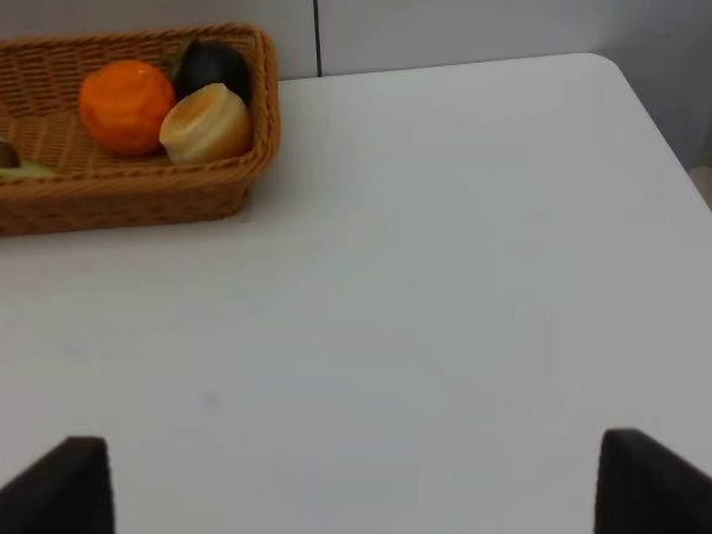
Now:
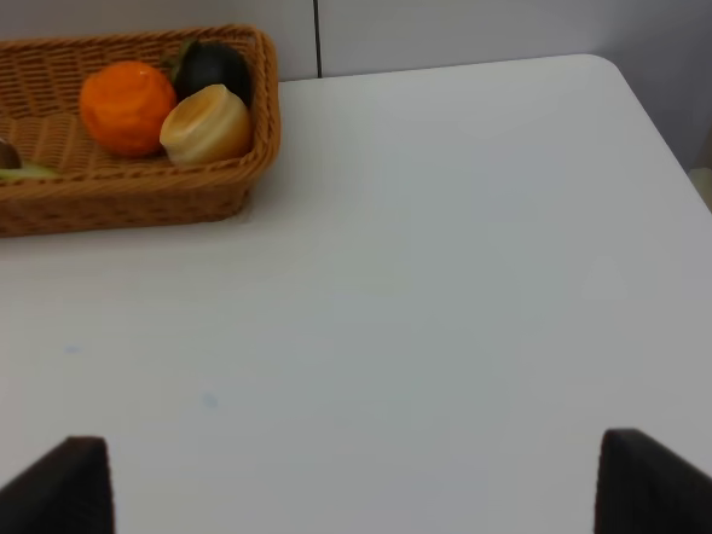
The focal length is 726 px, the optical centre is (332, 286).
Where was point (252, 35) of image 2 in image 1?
[251, 34]
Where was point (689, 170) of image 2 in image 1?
[690, 170]
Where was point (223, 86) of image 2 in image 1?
[222, 85]
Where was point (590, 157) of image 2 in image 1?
[590, 156]
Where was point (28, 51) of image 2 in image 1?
[27, 50]
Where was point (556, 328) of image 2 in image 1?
[556, 327]
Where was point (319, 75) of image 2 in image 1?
[320, 74]
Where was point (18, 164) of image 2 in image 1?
[17, 163]
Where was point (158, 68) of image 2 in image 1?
[158, 67]
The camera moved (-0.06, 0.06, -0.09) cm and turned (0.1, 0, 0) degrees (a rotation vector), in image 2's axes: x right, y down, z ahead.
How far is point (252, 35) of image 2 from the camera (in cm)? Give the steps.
In image 1: (251, 34)
Lens distortion: small
Without the rotation = (251, 34) rotated by (-0.1, 0, 0) degrees = (251, 35)
Disparity in x = 251 − 252 = -1 px, too small to triangulate
Depth ≈ 59.9 cm
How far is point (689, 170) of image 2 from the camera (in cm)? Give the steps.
In image 1: (690, 170)
Lens distortion: small
Without the rotation = (690, 170) rotated by (-0.1, 0, 0) degrees = (690, 171)
Disparity in x = 690 − 689 = 1 px, too small to triangulate
Depth ≈ 73.3 cm
